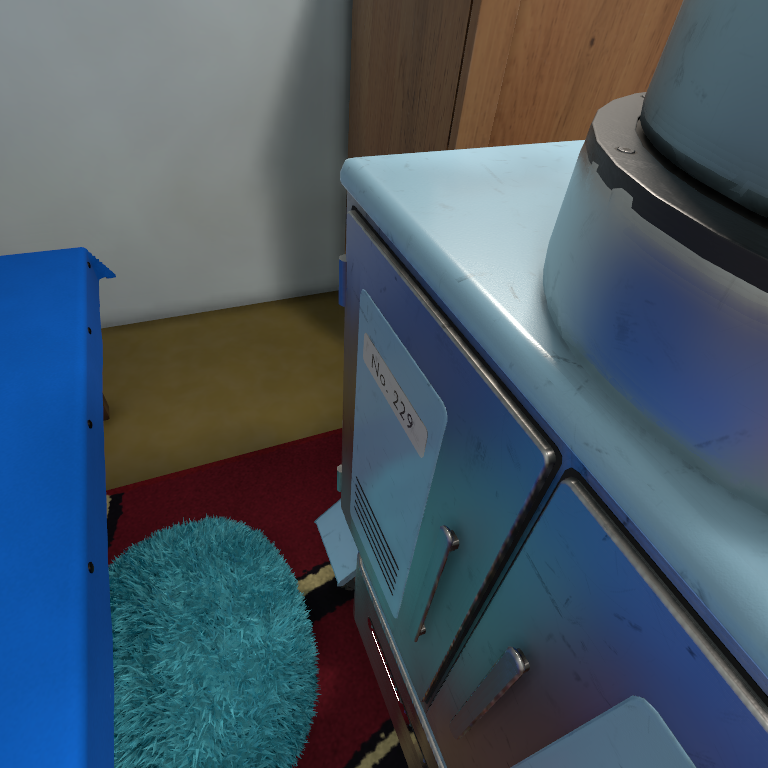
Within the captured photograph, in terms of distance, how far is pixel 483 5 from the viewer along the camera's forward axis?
55.1 centimetres

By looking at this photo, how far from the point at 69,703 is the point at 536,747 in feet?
0.994

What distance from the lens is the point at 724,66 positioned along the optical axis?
0.103 meters

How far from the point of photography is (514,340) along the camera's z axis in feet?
0.503

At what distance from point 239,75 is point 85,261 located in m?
0.437

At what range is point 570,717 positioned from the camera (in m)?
0.169

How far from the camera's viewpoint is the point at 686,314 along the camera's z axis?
105mm

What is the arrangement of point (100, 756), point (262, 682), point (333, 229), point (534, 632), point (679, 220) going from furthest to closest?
point (333, 229)
point (262, 682)
point (100, 756)
point (534, 632)
point (679, 220)

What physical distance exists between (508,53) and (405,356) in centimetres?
56.7

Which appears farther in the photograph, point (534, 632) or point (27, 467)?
point (27, 467)

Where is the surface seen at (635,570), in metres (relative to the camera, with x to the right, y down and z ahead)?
(0.065, 0.048, 0.124)

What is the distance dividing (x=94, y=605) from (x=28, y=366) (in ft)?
0.980

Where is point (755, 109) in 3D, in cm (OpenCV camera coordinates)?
(7.5, -5.6, 9.7)

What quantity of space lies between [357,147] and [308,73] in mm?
153

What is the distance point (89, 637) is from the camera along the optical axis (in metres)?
0.356

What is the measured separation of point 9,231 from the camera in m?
0.867

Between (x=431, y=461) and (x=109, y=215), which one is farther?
(x=109, y=215)

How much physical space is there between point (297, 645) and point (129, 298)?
839 millimetres

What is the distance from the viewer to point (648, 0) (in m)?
0.635

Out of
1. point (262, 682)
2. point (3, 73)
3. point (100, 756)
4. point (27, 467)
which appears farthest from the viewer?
point (3, 73)

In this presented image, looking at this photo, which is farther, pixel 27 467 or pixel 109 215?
pixel 109 215

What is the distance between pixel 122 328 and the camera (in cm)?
106.6

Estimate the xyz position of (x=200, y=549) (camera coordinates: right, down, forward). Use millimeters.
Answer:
(-215, 194, 559)
